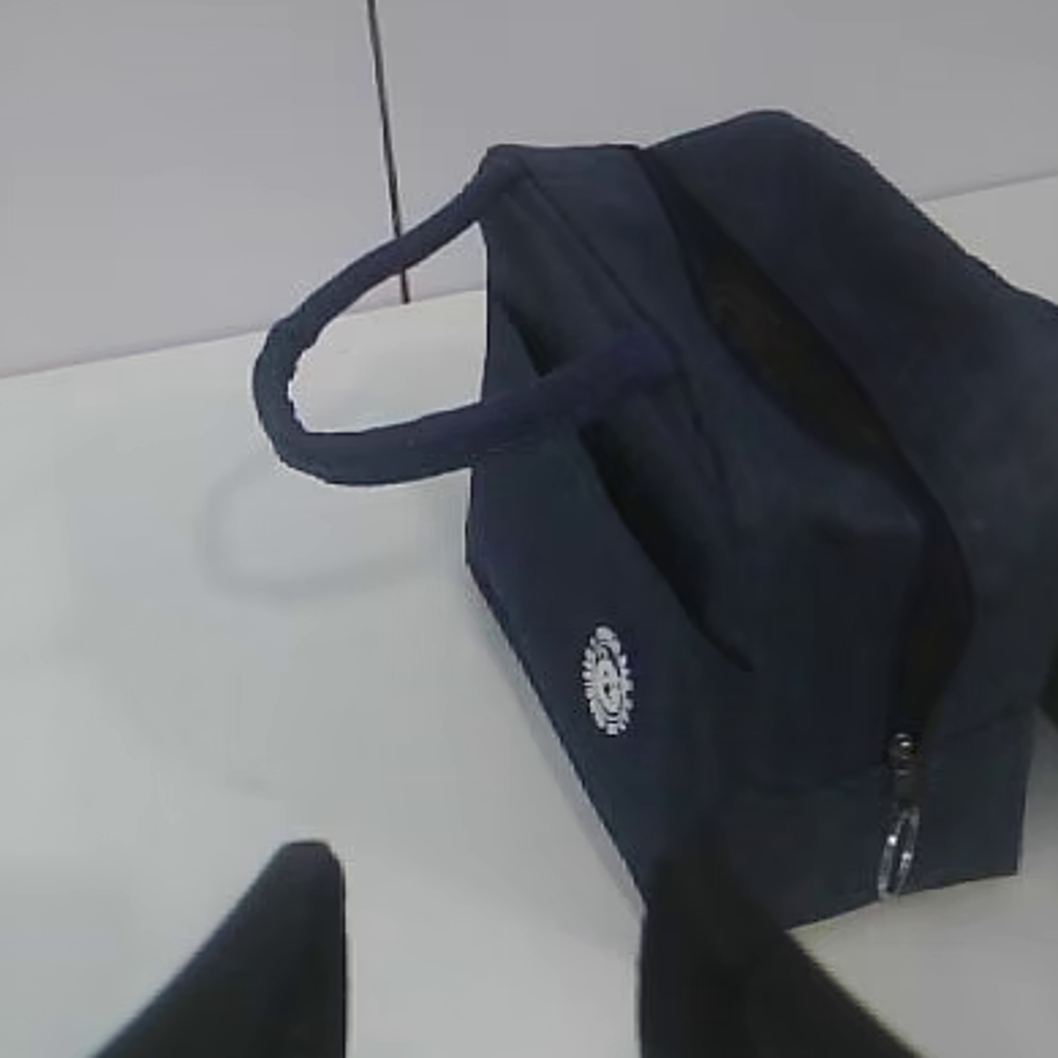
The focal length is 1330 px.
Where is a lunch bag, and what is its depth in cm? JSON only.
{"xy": [776, 444], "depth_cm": 34.2}
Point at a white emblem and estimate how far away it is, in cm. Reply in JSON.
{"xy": [607, 675], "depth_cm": 42.8}
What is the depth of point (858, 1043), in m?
0.08
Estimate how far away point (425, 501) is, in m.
0.60
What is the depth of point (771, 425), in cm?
34.6
